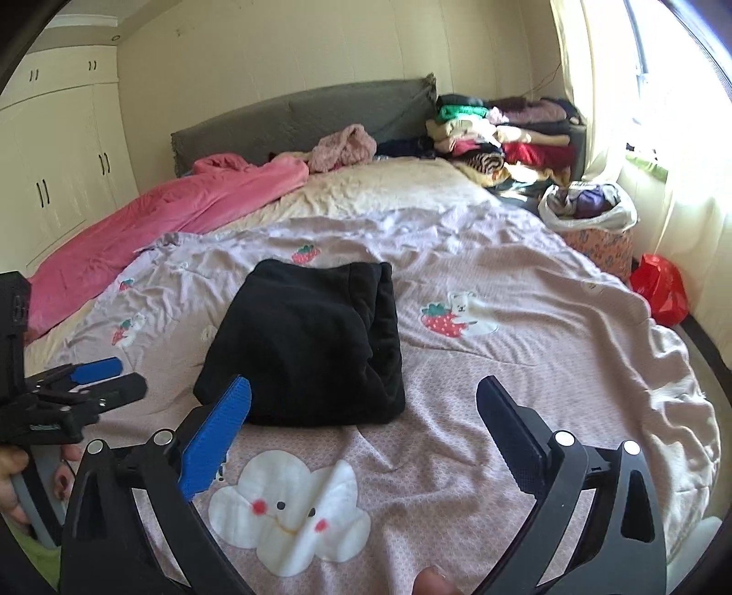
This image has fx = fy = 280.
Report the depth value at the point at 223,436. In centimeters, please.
Roughly 8.0 cm.
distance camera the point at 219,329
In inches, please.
Roughly 10.8 in.
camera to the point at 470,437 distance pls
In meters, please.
Roughly 0.192 m.
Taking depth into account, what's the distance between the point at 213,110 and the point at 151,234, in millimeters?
Roughly 1775 mm.
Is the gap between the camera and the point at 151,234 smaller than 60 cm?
No.
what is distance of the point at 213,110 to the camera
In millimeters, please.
Roughly 1722 mm.
